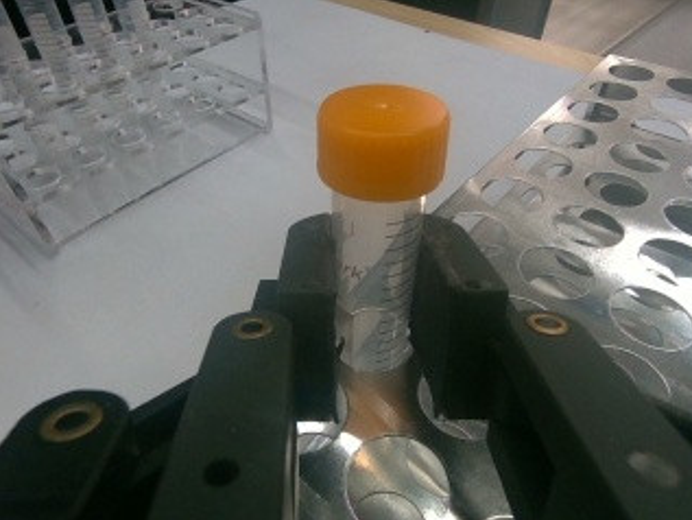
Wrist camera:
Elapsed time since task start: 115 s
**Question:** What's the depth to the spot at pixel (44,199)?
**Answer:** Approx. 21.6 cm.

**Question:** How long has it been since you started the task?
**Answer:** 115 seconds

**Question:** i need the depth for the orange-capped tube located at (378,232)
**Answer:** Approx. 7.5 cm.

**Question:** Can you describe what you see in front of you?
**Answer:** My black gripper jaws are around a clear plastic tube with an orange screw cap. A shiny metal rack with round holes sits below and to the right, and a clear plastic rack holding transparent tubes is at the upper left. Everything is on a white surface.

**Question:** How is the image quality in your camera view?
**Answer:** The picture is a little soft and grainy, with bright reflections on the metal.

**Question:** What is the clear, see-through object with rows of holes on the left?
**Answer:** A test tube rack

